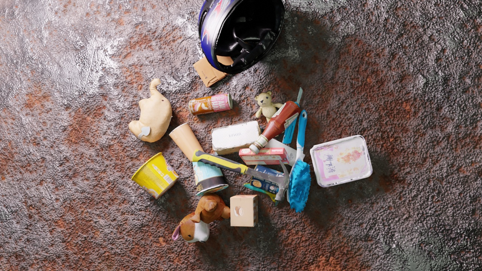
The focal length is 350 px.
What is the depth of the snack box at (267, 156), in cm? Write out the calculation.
Endpoints: (239, 156), (287, 155)
Real size ≈ 15.6 cm
Apparent size = √((287 − 239)² + (156 − 155)²) = 48 px
Distance = focal length × real size ÷ apparent size = 350 × 15.6 ÷ 48 = 113.8 cm
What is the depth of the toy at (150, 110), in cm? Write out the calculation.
Endpoints: (160, 80), (135, 135)
Real size ≈ 21.7 cm
Apparent size = √((160 − 135)² + (135 − 80)²) = 60 px
Distance = focal length × real size ÷ apparent size = 350 × 21.7 ÷ 60 = 126.6 cm
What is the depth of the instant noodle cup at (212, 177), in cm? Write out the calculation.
Endpoints: (196, 184), (228, 184)
Real size ≈ 11.0 cm
Apparent size = 228 − 196 = 32 px
Distance = focal length × real size ÷ apparent size = 350 × 11.0 ÷ 32 = 120.3 cm
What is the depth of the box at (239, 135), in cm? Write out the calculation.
Endpoints: (211, 142), (261, 133)
Real size ≈ 17.0 cm
Apparent size = √((261 − 211)² + (142 − 133)²) = 51 px
Distance = focal length × real size ÷ apparent size = 350 × 17.0 ÷ 51 = 116.7 cm
